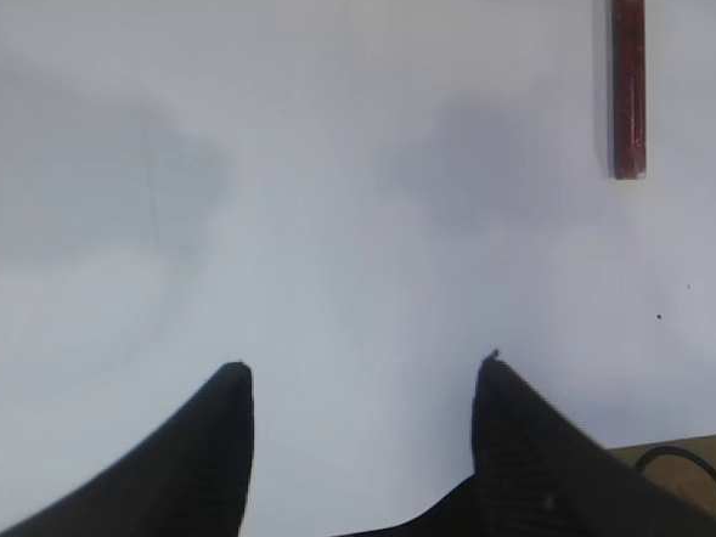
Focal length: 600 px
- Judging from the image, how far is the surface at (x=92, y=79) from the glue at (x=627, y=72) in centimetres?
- approximately 24.7 cm
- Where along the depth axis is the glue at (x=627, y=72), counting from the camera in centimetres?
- approximately 29.2 cm
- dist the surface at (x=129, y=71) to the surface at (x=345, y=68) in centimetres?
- approximately 9.4 cm
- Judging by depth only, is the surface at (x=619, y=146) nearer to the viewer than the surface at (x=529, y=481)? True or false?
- false
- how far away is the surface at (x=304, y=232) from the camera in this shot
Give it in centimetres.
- approximately 27.5 cm
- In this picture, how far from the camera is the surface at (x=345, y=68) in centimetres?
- approximately 27.1 cm
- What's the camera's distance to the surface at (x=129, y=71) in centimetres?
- approximately 25.1 cm
